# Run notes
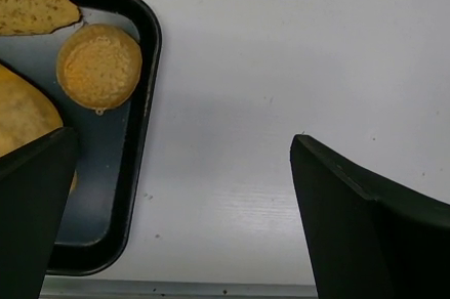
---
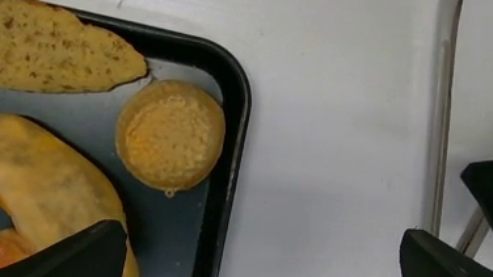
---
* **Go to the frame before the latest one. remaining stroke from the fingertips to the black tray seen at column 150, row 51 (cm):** 15.4
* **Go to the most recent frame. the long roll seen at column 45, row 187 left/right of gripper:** left
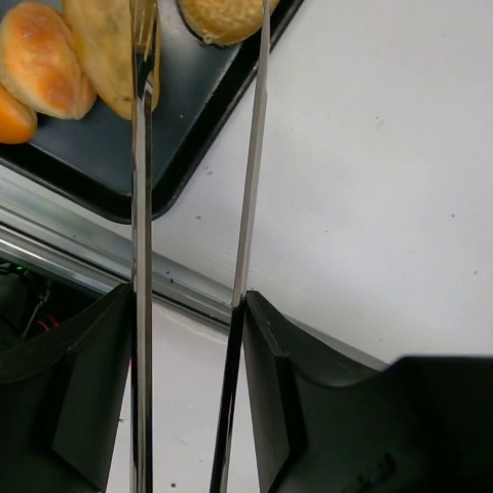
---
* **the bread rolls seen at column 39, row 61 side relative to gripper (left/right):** left
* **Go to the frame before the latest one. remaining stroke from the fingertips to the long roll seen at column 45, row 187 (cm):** 9.6
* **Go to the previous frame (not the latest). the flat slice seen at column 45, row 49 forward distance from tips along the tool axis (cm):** 15.7
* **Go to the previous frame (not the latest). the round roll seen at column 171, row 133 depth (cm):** 29.9
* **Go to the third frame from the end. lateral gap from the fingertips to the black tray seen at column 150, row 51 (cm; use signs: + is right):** -3.4
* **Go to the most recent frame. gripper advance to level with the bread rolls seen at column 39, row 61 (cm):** 14.0
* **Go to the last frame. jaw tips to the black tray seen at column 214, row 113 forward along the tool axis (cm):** 17.7
